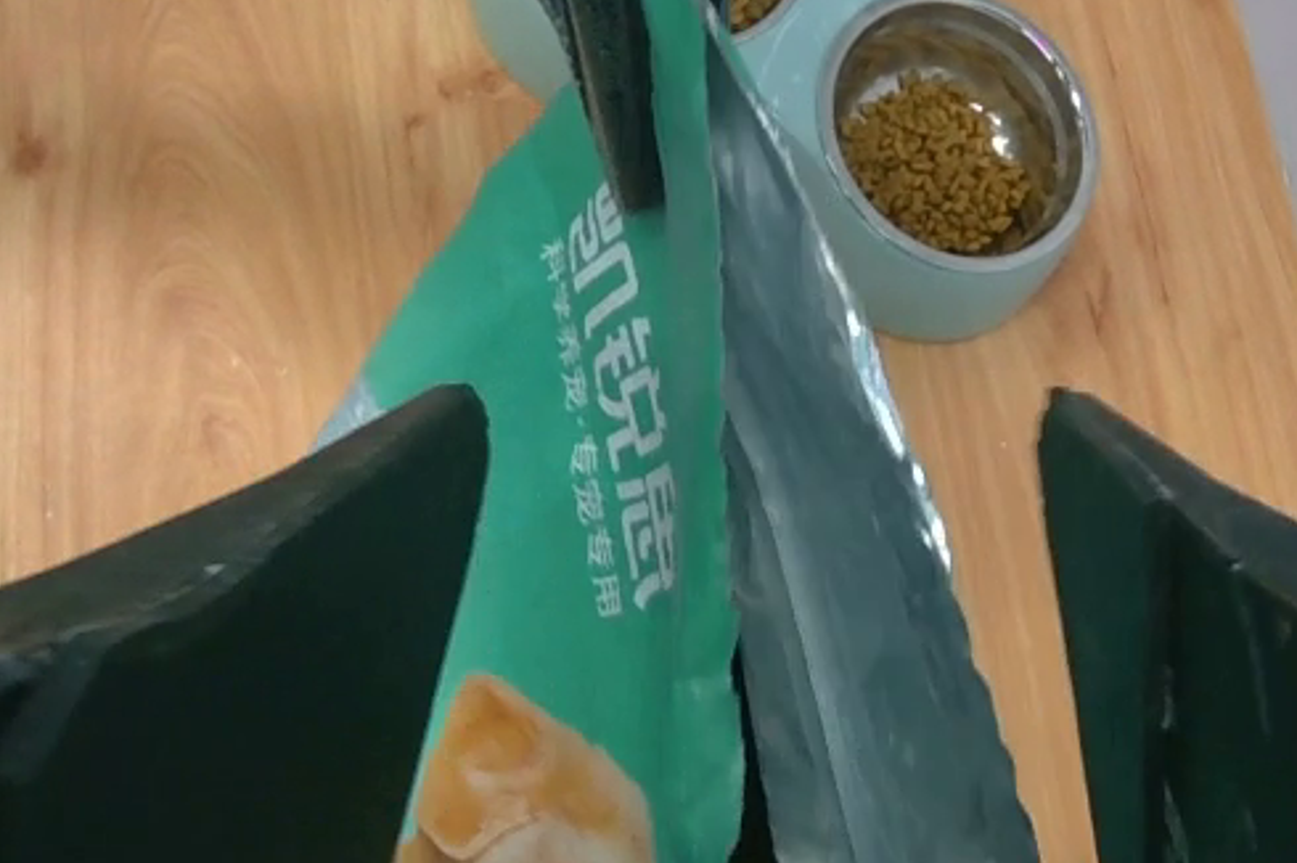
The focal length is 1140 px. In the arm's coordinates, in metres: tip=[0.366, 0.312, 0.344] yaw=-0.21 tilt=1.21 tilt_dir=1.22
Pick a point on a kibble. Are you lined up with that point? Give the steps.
Kibble: pixel (940, 160)
Spot straight below the gripper: (748, 424)
Error right in the picture ≈ 0.182 m
Error up in the picture ≈ 0.188 m
Picture right, in the arm's axes = (cos(yaw), sin(yaw)) = (cos(-0.21), sin(-0.21)) = (0.978, -0.208)
Picture up, in the arm's axes = (-sin(yaw), cos(yaw)) = (0.208, 0.978)
Move = error right · picture right + error up · picture up = 0.182 · (0.978, -0.208) + 0.188 · (0.208, 0.978) = (0.217, 0.146) m
New position = tip + move = (0.366, 0.312) + (0.217, 0.146) = (0.583, 0.458) m
Length of the move = √(0.217² + 0.146²) = 0.262 m
Lined up (within 0.02 m)? 0.262 ≥ 0.02, so no
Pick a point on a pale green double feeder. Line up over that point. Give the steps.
Pale green double feeder: pixel (954, 308)
Spot straight below the gripper: (748, 424)
Error right in the picture ≈ 0.185 m
Error up in the picture ≈ 0.117 m
Picture right, in the arm's axes = (cos(yaw), sin(yaw)) = (cos(-0.21), sin(-0.21)) = (0.978, -0.208)
Picture up, in the arm's axes = (-sin(yaw), cos(yaw)) = (0.208, 0.978)
Move = error right · picture right + error up · picture up = 0.185 · (0.978, -0.208) + 0.117 · (0.208, 0.978) = (0.205, 0.076) m
New position = tip + move = (0.366, 0.312) + (0.205, 0.076) = (0.571, 0.388) m
Length of the move = √(0.205² + 0.076²) = 0.219 m
Lined up before the move (within 0.02 m)? 0.219 ≥ 0.02, so no
